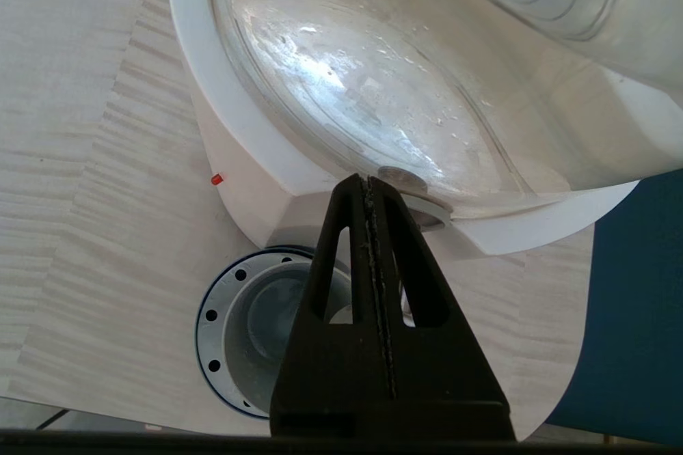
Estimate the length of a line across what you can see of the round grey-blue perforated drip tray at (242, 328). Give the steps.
True size ≈ 10.7 cm
Endpoints: (222, 399), (266, 249)
Size in the image = √((266 - 222)² + (399 - 249)²) = 156 px
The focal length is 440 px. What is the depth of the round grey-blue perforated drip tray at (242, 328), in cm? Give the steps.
Distance from the camera = focal length · true size / size in the image = 440 · 10.7 / 156 = 30.2 cm
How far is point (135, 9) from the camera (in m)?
0.389
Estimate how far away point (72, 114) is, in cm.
36.4
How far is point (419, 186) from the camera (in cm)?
13.5
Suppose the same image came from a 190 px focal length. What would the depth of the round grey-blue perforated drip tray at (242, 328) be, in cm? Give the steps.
Distance from the camera = focal length · true size / size in the image = 190 · 10.7 / 156 = 13.0 cm
